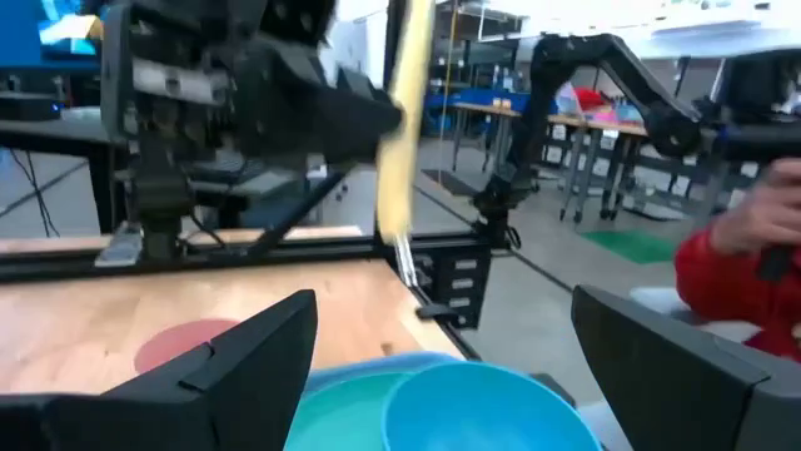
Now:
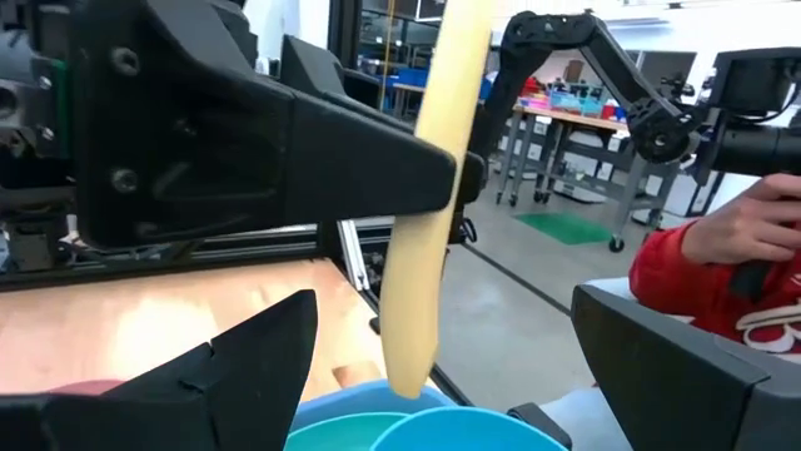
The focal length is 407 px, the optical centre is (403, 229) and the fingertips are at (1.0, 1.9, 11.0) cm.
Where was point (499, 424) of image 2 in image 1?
[508, 379]
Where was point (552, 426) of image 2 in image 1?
[559, 389]
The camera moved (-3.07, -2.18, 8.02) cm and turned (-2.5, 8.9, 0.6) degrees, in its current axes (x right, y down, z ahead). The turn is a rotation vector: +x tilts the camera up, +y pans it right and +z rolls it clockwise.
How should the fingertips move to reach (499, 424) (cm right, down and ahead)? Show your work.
In image 1: (508, 379)
Lens distortion: small
With the camera's turn undone = (508, 379) rotated by (2.5, -8.9, -0.6) degrees = (443, 355)
Shift in y = 355 − 424 = -69 px
Pixels from centre = 355 − 229 = 126 px
Depth = (focal length × move down − pixels from centre × move ahead) ÷ shift = (407 × (-2.18) − 126 × 8.02) ÷ (-69) = (-887.26 − 1010.52) ÷ (-69) = -1897.78 ÷ (-69) = 27.5 cm
Right of the camera = (x − centre x) × depth ÷ focal length = (499 − 403) × 27.5 ÷ 407 = 6.5 cm
Down from the camera = (y − centre y) × depth ÷ focal length = (424 − 229) × 27.5 ÷ 407 = 13.2 cm
Offset = (right, down, depth) − fingertips = (6.5, 13.2, 27.5) − (1.0, 1.9, 11.0) = (5.5, 11.3, 16.5) cm
Between the fingers? no
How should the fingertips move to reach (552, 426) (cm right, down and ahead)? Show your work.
In image 1: (559, 389)
Lens distortion: small
With the camera's turn undone = (559, 389) rotated by (2.5, -8.9, -0.6) degrees = (490, 361)
Shift in y = 361 − 426 = -65 px
Pixels from centre = 361 − 229 = 132 px
Depth = (focal length × move down − pixels from centre × move ahead) ÷ shift = (407 × (-2.18) − 132 × 8.02) ÷ (-65) = (-887.26 − 1058.64) ÷ (-65) = -1945.9 ÷ (-65) = 29.9 cm
Right of the camera ≈ 11.1 cm
Down from the camera ≈ 14.7 cm
Offset = (right, down, depth) − fingertips = (11.1, 14.7, 29.9) − (1.0, 1.9, 11.0) = (10.1, 12.8, 18.9) cm
Between the fingers? no
